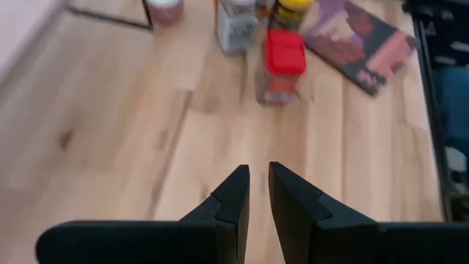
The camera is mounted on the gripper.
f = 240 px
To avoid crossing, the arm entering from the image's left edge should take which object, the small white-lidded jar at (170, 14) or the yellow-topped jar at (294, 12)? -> the small white-lidded jar
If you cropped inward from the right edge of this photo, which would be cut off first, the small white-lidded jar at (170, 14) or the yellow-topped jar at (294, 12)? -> the yellow-topped jar
